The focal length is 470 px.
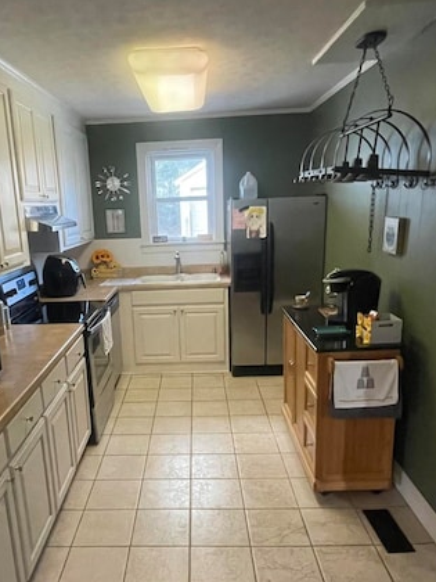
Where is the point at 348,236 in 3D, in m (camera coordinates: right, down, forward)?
(0.97, -0.38, 3.78)

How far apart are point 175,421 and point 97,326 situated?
0.98 metres

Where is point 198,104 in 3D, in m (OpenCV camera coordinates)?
(-0.15, -1.13, 3.06)

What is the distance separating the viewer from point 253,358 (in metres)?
4.45

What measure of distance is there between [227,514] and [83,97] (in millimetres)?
3207

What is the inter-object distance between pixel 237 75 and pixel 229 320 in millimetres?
2062

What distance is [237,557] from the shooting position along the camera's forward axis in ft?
7.10

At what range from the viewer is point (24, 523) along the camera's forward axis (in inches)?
72.9

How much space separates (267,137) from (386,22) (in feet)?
8.16

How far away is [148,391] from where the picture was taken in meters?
4.17

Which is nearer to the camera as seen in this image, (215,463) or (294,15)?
(294,15)

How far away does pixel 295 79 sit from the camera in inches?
143

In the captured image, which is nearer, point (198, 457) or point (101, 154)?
point (198, 457)

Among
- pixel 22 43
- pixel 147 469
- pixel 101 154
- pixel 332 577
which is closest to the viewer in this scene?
pixel 332 577

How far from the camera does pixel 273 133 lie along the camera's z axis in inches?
194

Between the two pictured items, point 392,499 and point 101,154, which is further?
point 101,154

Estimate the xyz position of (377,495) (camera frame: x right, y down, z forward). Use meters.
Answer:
(0.91, 1.20, 2.70)

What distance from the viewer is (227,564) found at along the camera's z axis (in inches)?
83.4

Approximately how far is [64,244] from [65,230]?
0.42 ft

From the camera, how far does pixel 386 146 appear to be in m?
2.91

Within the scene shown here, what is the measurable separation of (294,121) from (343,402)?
3246 mm

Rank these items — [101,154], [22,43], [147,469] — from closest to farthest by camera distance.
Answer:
1. [22,43]
2. [147,469]
3. [101,154]

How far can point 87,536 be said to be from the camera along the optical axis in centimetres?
225
